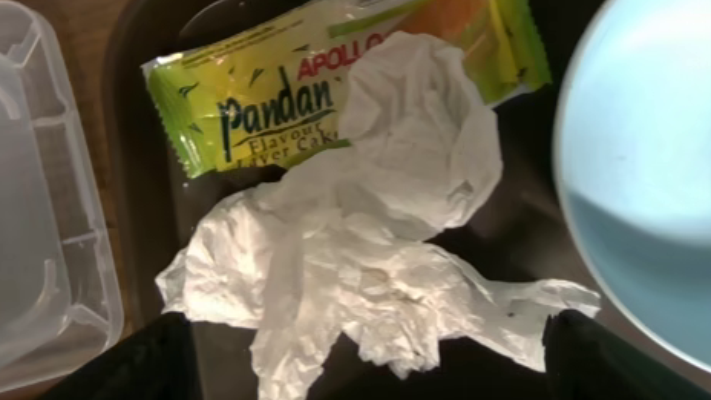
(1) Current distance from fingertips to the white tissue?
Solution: 5.4 cm.
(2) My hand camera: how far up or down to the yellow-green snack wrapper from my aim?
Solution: 1.9 cm up.
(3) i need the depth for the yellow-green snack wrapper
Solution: 17.0 cm.
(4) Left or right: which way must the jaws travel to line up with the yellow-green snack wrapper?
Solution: Left.
